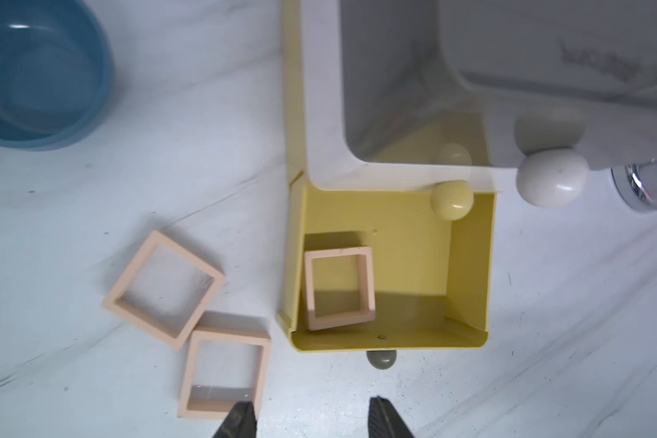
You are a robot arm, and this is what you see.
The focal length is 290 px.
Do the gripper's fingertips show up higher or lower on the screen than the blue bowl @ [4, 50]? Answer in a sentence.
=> The gripper's fingertips are lower in the photo.
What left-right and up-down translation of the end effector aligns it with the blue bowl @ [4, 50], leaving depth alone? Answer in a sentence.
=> That's 21.5cm left and 11.1cm up.
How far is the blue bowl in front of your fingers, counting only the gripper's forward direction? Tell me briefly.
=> 18.5cm more.
